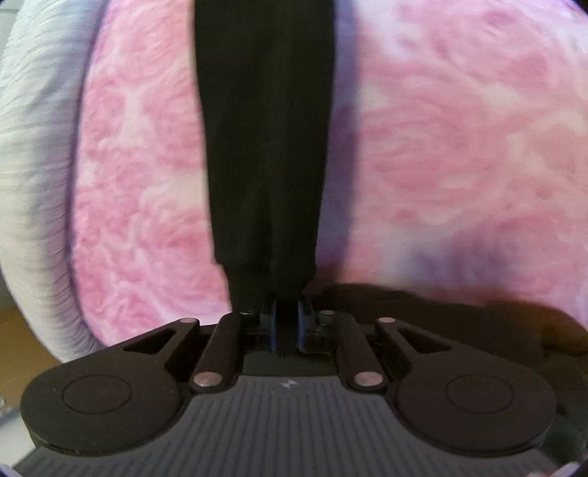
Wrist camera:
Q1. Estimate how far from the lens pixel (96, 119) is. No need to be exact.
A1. about 11 in

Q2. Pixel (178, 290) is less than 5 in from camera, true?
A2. no

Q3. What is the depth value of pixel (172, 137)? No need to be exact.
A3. about 9 in

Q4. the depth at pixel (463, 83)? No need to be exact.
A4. about 5 in

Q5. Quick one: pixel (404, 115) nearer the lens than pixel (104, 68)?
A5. yes

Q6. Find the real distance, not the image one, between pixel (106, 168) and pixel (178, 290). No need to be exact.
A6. about 7 in

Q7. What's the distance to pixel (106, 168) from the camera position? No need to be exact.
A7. about 11 in

